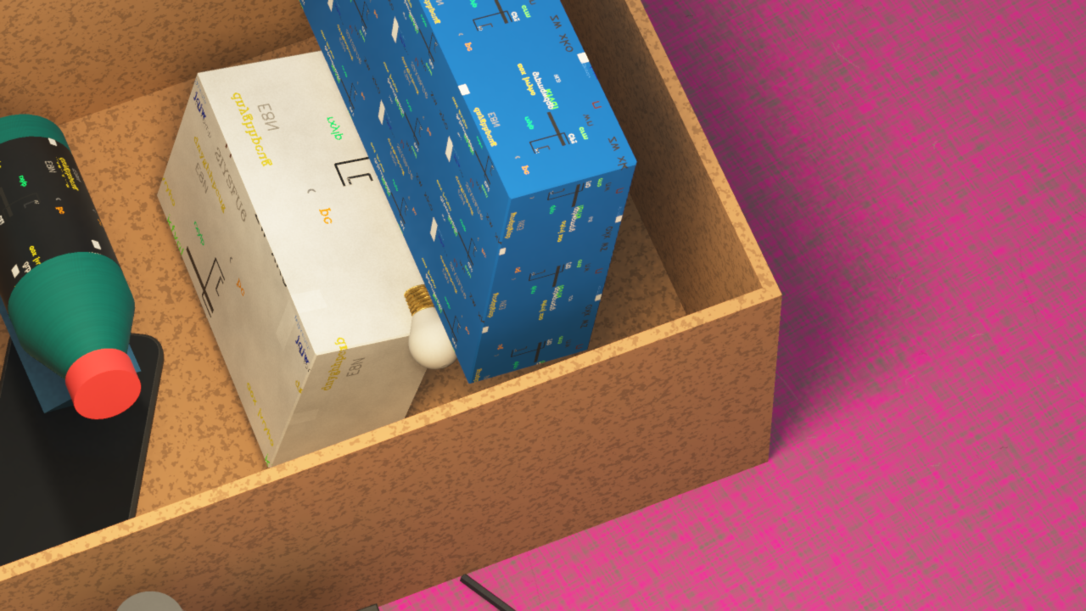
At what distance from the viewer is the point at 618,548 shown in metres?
1.926

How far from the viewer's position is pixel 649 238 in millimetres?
1996

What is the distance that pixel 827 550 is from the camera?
1.924 meters

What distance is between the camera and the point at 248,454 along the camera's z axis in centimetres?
194.7

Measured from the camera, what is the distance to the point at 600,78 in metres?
1.978

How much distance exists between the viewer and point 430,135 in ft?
5.862

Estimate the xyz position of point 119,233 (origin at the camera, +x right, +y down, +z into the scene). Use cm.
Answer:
(-20.3, -3.4, 200.1)

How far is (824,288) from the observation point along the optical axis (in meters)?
1.986

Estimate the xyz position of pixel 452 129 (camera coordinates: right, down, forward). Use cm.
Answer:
(-3.8, -7.4, 175.4)

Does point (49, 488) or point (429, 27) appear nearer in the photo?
point (429, 27)

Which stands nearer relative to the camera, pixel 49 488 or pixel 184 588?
pixel 184 588

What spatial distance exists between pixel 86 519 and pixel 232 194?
16.6 centimetres

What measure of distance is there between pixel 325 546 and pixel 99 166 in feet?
0.913

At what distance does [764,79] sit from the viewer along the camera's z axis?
203.8 centimetres

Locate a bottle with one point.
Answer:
(62, 270)

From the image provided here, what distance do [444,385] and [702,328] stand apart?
8.14 inches

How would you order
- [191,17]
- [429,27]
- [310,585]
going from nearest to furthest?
1. [429,27]
2. [310,585]
3. [191,17]

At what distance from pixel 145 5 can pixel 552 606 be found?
34.2 centimetres
